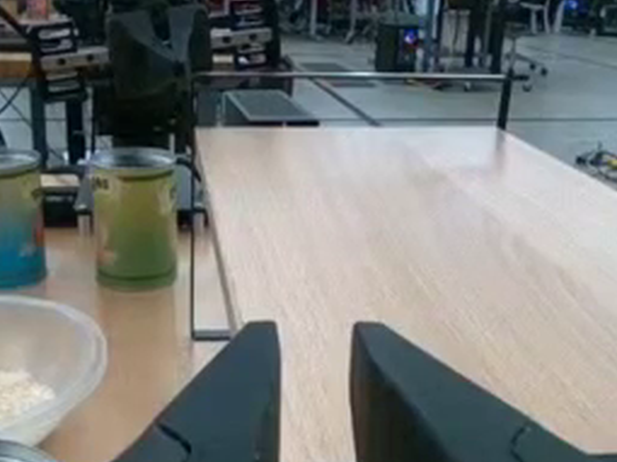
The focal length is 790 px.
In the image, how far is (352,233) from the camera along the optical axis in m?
0.318

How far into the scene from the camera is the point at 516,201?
1.209 feet

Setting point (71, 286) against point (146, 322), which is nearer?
point (146, 322)

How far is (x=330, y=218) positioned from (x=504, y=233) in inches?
2.83

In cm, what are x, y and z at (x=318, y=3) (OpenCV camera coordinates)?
(5.4, -151.2, 518.1)

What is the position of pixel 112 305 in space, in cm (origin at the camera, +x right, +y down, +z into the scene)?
(-14.9, 5.7, 57.6)

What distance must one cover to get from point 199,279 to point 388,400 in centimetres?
55.0

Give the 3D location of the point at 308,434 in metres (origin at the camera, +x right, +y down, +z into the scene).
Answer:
(0.000, 0.047, 0.179)

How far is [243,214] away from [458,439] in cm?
26.5

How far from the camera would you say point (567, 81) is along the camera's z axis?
5.390 meters

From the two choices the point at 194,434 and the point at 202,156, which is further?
the point at 202,156

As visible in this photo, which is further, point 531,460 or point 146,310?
point 146,310

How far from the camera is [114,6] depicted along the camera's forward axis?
1.861 feet

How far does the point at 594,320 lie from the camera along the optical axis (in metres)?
0.248

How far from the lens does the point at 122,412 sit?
0.445 meters

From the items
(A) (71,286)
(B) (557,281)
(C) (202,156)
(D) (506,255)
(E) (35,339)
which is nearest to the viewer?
(B) (557,281)

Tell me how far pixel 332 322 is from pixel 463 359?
0.040 meters

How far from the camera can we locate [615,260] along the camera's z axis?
0.299 meters

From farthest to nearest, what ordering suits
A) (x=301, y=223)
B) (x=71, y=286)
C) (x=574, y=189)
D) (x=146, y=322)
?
(x=71, y=286) → (x=146, y=322) → (x=574, y=189) → (x=301, y=223)

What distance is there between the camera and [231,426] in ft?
0.237

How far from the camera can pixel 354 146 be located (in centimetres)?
46.6

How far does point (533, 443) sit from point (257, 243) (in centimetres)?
23.2

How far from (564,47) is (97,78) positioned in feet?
17.541
